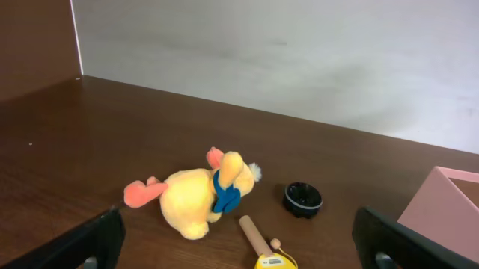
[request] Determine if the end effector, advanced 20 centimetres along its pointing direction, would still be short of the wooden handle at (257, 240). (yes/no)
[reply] no
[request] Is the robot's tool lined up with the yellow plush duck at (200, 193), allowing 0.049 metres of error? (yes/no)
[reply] no
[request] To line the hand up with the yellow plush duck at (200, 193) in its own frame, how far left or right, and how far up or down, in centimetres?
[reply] left by 4.4 centimetres, down by 10.2 centimetres
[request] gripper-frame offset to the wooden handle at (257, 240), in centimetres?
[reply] right by 1.9 centimetres, down by 15.7 centimetres, forward by 12.4 centimetres
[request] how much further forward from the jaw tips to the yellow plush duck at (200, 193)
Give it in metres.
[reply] 0.140 metres
